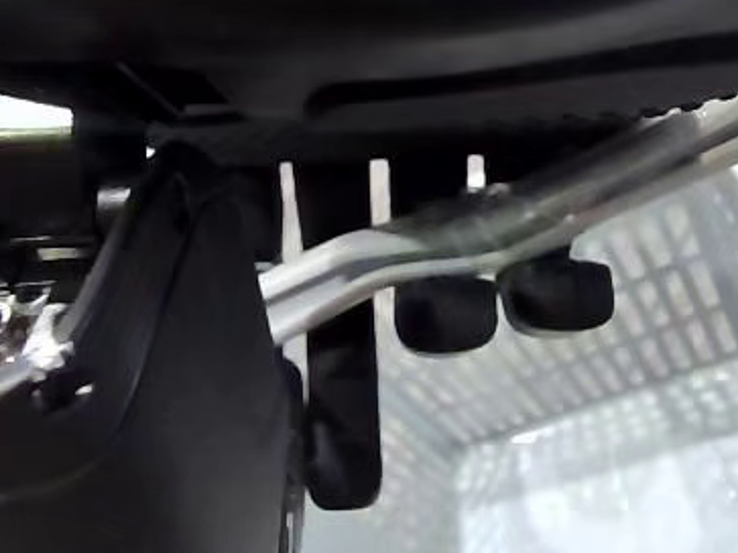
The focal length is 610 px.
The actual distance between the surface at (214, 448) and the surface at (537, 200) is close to 6.4 cm.
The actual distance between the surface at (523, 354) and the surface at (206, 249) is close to 35.0 cm.
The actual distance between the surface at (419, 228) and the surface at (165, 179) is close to 5.5 cm.
